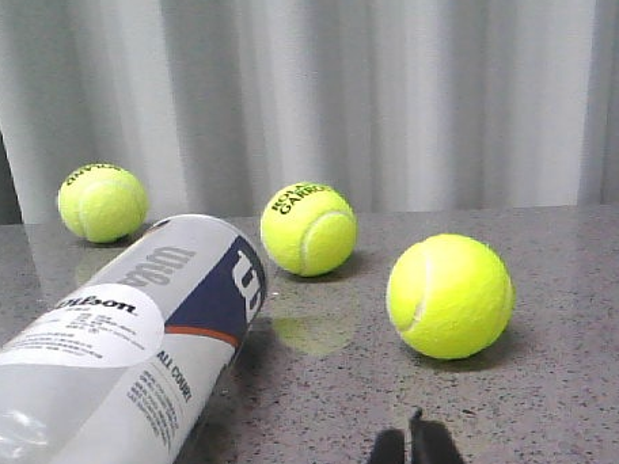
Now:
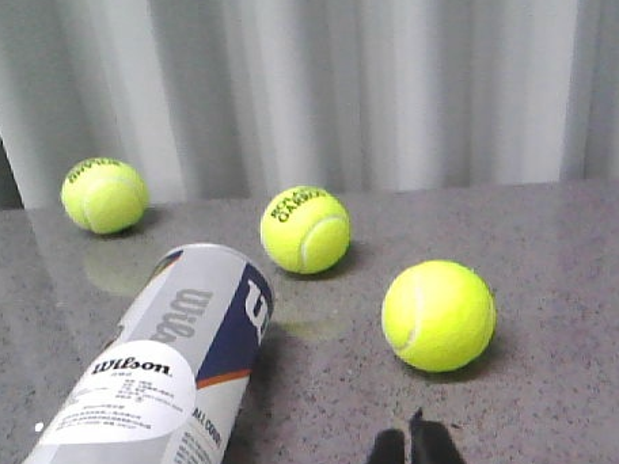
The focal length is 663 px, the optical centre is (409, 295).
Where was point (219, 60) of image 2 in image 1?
[229, 73]
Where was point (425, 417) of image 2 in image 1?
[433, 402]
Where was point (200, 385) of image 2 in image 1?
[169, 330]
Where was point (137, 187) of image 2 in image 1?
[137, 194]
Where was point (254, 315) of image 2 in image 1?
[242, 285]
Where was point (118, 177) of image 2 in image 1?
[117, 180]
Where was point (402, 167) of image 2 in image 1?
[413, 189]
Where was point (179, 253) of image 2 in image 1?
[166, 221]
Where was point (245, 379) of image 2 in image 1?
[226, 345]
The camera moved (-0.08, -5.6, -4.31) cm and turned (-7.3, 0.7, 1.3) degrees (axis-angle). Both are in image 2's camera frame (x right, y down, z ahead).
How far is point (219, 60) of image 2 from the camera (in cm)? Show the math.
Match in image 1: (229, 73)
Lens distortion: small
Corrected for the turn = (229, 73) rotated by (7.3, -0.7, -1.3) degrees = (204, -22)
Disparity in y = -22 - 60 = -82 px
Pixels from centre = -22 - 295 = -317 px
Depth = (focal length * move down - pixels from centre * move ahead) / disparity = (663 * (-5.6) - (-317) * (-4.31)) / (-82) = (-3712.8 - 1366.27) / (-82) = -5079.07 / (-82) = 61.9 cm
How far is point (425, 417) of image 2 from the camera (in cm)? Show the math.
Match in image 1: (433, 402)
Lens distortion: small
Corrected for the turn = (433, 402) rotated by (7.3, -0.7, -1.3) degrees = (426, 316)
Disparity in y = 316 - 417 = -101 px
Pixels from centre = 316 - 295 = 21 px
Depth = (focal length * move down - pixels from centre * move ahead) / disparity = (663 * (-5.6) - 21 * (-4.31)) / (-101) = (-3712.8 - (-90.51)) / (-101) = -3622.29 / (-101) = 35.9 cm
